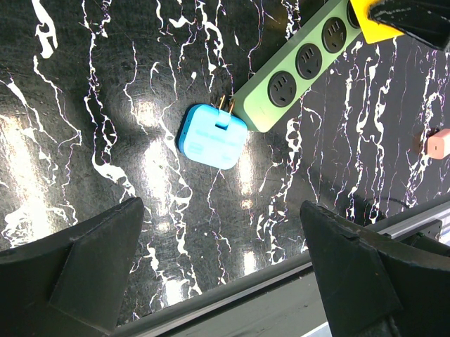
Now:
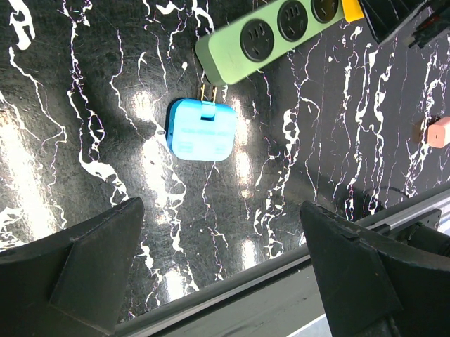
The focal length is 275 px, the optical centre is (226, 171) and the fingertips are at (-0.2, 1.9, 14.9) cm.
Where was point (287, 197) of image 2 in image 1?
[290, 204]
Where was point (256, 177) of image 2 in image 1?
[259, 183]
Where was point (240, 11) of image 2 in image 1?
[247, 26]
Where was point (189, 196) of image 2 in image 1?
[195, 200]
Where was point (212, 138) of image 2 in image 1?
[222, 145]
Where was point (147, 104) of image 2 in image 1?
[158, 111]
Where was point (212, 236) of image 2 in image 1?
[216, 240]
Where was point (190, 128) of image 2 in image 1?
[204, 131]
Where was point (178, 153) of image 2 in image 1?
[188, 153]
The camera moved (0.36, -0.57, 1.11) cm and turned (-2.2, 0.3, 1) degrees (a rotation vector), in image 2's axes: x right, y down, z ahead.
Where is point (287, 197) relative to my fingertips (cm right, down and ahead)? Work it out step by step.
Same point in image 1: (290, 204)
Lens distortion: small
With the camera's turn undone = (290, 204) rotated by (2.2, -0.3, -1) degrees = (289, 192)
Parallax in y = 192 − 197 = -5 px, too small to triangulate
Depth by eye ≈ 36.4 cm
Right of the camera = (x − centre x) × depth ÷ focal length = (287 − 226) × 36.4 ÷ 275 = 8.1 cm
Down from the camera = (y − centre y) × depth ÷ focal length = (197 − 171) × 36.4 ÷ 275 = 3.4 cm
From the fingertips = (right, down, depth) − fingertips = (8.1, 3.4, 36.4) − (-0.2, 1.9, 14.9) = (8.3, 1.5, 21.5) cm
Would closing now pinch that exact spot? no
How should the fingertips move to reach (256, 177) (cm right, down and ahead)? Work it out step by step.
Same point in image 1: (259, 183)
Lens distortion: small
With the camera's turn undone = (259, 183) rotated by (2.2, -0.3, -1) degrees = (258, 172)
Parallax in y = 172 − 177 = -5 px, too small to triangulate
Depth by eye ≈ 32.9 cm
Right of the camera = (x − centre x) × depth ÷ focal length = (256 − 226) × 32.9 ÷ 275 = 3.6 cm
Down from the camera = (y − centre y) × depth ÷ focal length = (177 − 171) × 32.9 ÷ 275 = 0.7 cm
From the fingertips = (right, down, depth) − fingertips = (3.6, 0.7, 32.9) − (-0.2, 1.9, 14.9) = (3.8, -1.2, 18.0) cm
Would closing now pinch that exact spot? no
